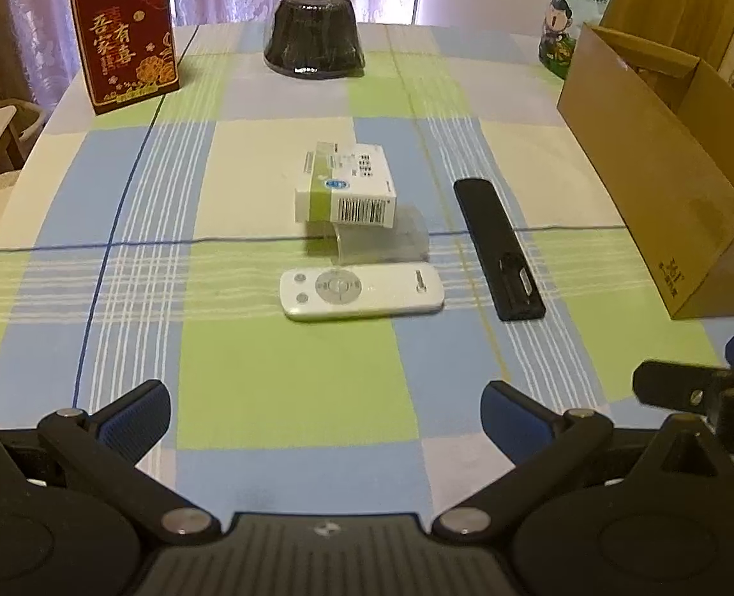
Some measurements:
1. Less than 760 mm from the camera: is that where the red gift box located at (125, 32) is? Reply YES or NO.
YES
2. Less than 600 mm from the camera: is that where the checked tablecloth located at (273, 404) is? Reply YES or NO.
YES
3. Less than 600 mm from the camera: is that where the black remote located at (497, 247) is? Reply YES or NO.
YES
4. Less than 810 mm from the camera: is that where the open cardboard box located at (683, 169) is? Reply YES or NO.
YES
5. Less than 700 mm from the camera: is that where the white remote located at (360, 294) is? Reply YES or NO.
YES
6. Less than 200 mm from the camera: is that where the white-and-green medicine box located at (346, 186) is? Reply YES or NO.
NO
